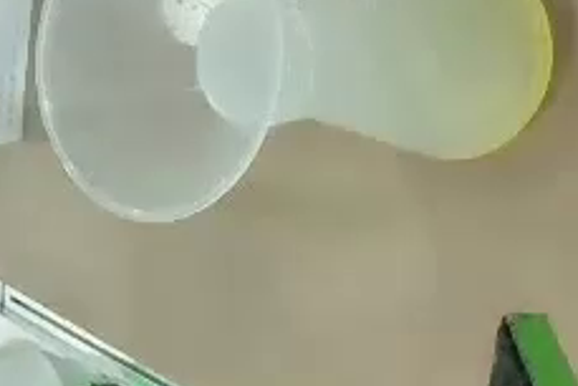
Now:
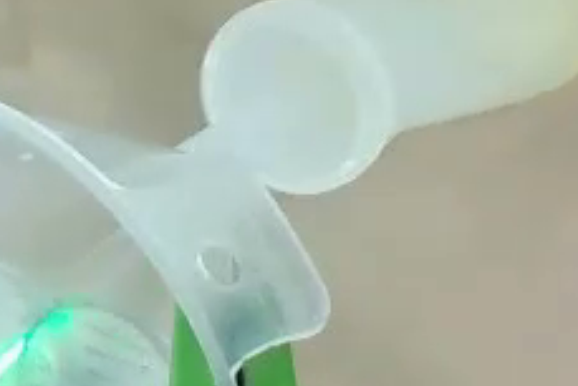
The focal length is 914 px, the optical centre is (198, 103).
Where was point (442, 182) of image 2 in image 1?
[410, 239]
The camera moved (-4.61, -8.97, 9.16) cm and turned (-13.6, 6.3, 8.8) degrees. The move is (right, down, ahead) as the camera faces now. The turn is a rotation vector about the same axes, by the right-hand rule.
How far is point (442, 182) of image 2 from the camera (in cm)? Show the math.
Match in image 1: (410, 239)
Lens distortion: too large to triangulate
Depth by eye: about 38.9 cm
